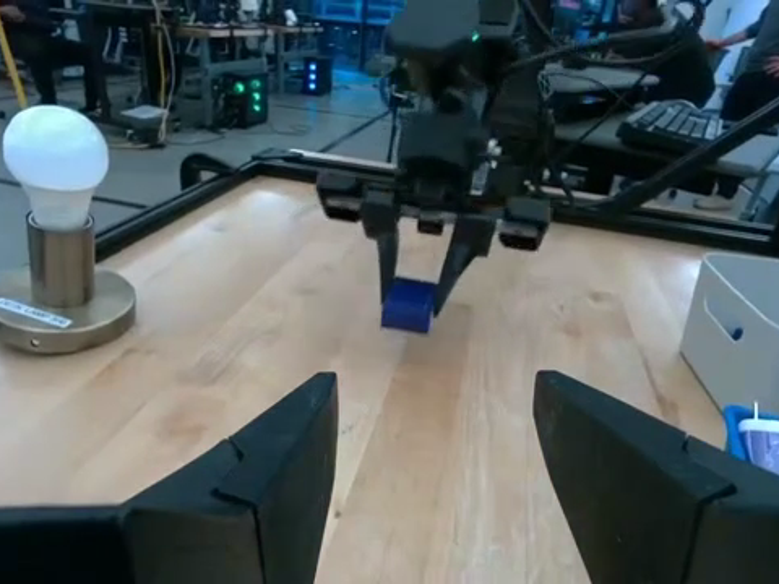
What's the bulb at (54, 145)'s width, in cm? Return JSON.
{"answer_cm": 5.6}
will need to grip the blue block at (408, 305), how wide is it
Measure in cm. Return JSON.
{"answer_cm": 3.3}
